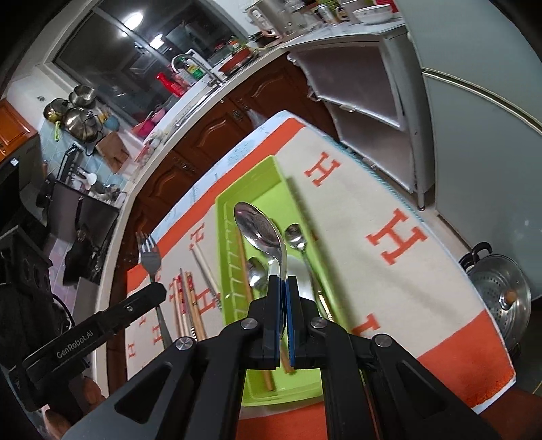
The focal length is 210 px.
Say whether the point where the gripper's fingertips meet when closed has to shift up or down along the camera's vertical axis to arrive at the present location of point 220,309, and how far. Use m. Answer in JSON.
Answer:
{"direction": "down", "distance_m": 0.074}

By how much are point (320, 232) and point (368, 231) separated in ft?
0.197

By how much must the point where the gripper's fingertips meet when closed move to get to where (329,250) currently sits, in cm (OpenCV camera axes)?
(5.5, -1.6, 10.6)

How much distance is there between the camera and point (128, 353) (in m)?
0.388

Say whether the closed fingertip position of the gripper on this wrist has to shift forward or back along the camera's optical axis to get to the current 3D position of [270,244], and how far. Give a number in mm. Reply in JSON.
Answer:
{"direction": "forward", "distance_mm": 22}

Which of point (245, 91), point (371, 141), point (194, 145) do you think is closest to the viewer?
point (371, 141)

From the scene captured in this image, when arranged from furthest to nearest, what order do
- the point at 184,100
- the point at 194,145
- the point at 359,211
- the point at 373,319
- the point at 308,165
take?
the point at 184,100, the point at 194,145, the point at 308,165, the point at 359,211, the point at 373,319

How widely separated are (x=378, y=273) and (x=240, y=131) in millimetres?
1010

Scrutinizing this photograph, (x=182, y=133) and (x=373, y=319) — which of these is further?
(x=182, y=133)

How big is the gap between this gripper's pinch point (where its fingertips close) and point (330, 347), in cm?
6.7

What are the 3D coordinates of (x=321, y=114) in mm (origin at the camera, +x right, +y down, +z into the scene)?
(231, -665, 1024)

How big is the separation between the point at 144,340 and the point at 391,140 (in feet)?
3.047

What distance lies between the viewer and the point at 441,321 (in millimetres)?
134

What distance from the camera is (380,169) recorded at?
833 mm

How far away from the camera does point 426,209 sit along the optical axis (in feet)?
2.299

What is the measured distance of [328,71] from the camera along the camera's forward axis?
0.562m

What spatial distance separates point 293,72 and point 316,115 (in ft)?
0.948

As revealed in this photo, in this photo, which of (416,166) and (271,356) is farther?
(416,166)

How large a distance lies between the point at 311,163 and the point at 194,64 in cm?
143.0

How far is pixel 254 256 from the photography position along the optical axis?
0.294m

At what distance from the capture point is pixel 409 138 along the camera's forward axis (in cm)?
49.6

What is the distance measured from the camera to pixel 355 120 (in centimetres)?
71.7

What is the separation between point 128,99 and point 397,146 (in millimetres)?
1797

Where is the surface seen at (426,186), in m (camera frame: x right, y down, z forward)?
(0.553, -0.174, 0.632)

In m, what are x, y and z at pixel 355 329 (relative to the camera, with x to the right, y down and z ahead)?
(0.073, 0.094, 0.177)

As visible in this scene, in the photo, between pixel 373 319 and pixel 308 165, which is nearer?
pixel 373 319

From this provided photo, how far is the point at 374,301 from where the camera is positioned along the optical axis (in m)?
0.180
